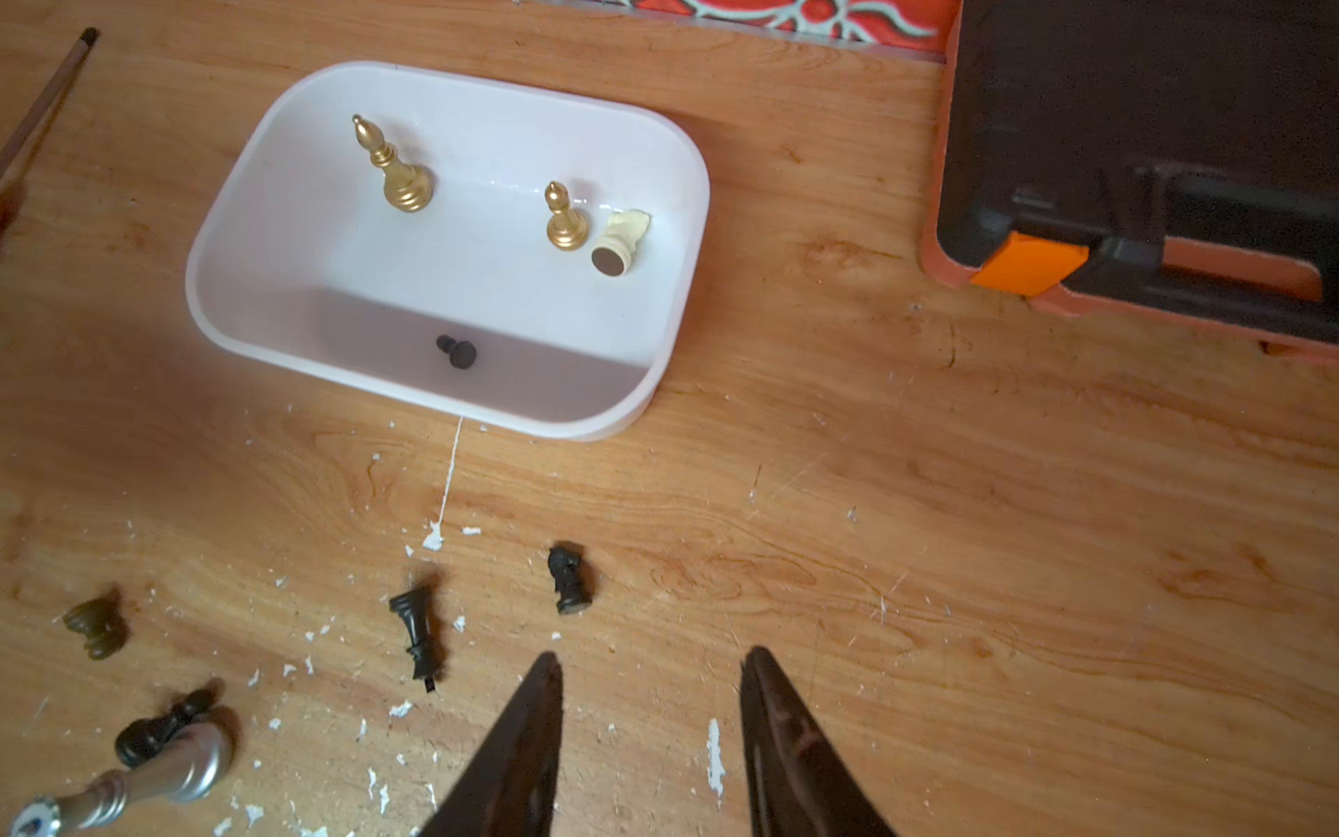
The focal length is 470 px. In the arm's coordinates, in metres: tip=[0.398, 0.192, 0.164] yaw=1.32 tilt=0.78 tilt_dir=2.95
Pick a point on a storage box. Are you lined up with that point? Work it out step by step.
Storage box: at (449, 247)
Going straight down, the gripper lands at: (674, 615)
Gap right in the image ~ -0.144 m
Gap up in the image ~ 0.204 m
Image right, in the arm's axes = (cos(yaw), sin(yaw)) = (cos(1.32), sin(1.32)) = (0.248, 0.969)
Image up, in the arm's axes = (-sin(yaw), cos(yaw)) = (-0.969, 0.248)
Move = gap right * image right + gap up * image up = -0.144 * (0.248, 0.969) + 0.204 * (-0.969, 0.248) = (-0.233, -0.089) m
Goal = tip + move = (0.398, 0.192) + (-0.233, -0.089) = (0.165, 0.103) m
Length of the move = sqrt((-0.233)**2 + (-0.089)**2) = 0.249 m
Lined up (within 0.02 m)? 0.249 >= 0.02, so no
